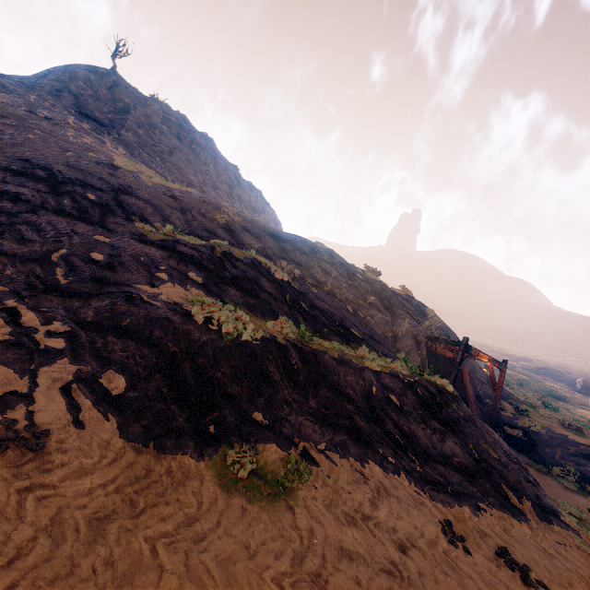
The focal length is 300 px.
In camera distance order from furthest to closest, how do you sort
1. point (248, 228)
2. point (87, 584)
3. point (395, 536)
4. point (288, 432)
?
point (248, 228) → point (288, 432) → point (395, 536) → point (87, 584)

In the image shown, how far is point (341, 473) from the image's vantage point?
213 inches

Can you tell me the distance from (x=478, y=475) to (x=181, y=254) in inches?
410

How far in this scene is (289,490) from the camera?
4602 millimetres

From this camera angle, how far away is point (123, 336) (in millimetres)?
5574

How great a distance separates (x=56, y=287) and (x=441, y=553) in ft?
28.9

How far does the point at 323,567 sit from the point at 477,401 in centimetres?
1936

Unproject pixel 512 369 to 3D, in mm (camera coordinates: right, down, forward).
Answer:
(38039, 13003, 51688)

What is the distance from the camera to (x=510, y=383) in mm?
36844

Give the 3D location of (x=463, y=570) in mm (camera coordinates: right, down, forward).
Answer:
(2535, 4147, 4445)

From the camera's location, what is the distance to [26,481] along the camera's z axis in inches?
124

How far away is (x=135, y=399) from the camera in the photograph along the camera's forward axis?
482 centimetres

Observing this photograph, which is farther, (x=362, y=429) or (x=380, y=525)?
(x=362, y=429)

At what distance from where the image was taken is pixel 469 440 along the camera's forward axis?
819cm

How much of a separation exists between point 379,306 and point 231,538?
558 inches

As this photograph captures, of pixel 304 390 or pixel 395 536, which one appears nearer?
pixel 395 536

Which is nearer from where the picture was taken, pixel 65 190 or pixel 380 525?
pixel 380 525

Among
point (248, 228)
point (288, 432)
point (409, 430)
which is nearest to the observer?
point (288, 432)

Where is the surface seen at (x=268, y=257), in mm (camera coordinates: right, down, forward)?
(-1278, -1816, 14352)

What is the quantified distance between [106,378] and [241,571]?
3.47 m

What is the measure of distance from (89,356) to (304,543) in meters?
4.45

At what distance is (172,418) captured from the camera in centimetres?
495

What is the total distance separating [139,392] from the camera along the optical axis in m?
4.96
